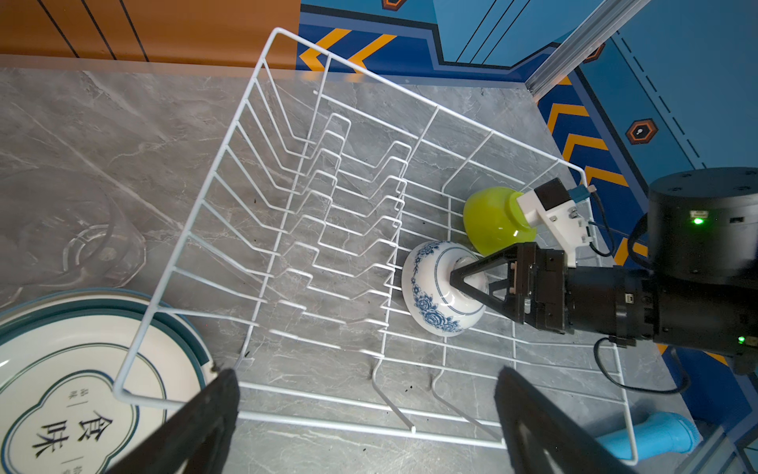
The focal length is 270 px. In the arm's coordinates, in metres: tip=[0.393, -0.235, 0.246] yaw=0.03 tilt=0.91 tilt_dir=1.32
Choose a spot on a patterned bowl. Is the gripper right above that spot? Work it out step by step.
Patterned bowl: at (443, 310)
Where the gripper would land: (298, 362)
Gap right in the image ≈ 0.147 m
Gap up in the image ≈ 0.049 m
Image right, in the arm's axes = (cos(yaw), sin(yaw)) = (cos(0.03), sin(0.03)) = (1.000, 0.030)
Image up, in the arm's axes = (-sin(yaw), cos(yaw)) = (-0.030, 1.000)
Move = gap right × image right + gap up × image up = 0.147 × (1.000, 0.030) + 0.049 × (-0.030, 1.000) = (0.146, 0.053) m
Target = tip + move = (0.393, -0.235) + (0.146, 0.053) = (0.539, -0.182) m
Length of the move = √(0.146² + 0.053²) = 0.155 m
Lined up (within 0.02 m)? 0.155 ≥ 0.02, so no
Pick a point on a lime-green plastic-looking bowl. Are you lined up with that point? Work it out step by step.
Lime-green plastic-looking bowl: at (496, 224)
Where the gripper would land: (298, 362)
Gap right in the image ≈ 0.241 m
Gap up in the image ≈ 0.157 m
Image right, in the arm's axes = (cos(yaw), sin(yaw)) = (cos(0.03), sin(0.03)) = (1.000, 0.030)
Image up, in the arm's axes = (-sin(yaw), cos(yaw)) = (-0.030, 1.000)
Move = gap right × image right + gap up × image up = 0.241 × (1.000, 0.030) + 0.157 × (-0.030, 1.000) = (0.236, 0.164) m
Target = tip + move = (0.393, -0.235) + (0.236, 0.164) = (0.629, -0.071) m
Length of the move = √(0.236² + 0.164²) = 0.287 m
Lined up (within 0.02 m)? 0.287 ≥ 0.02, so no
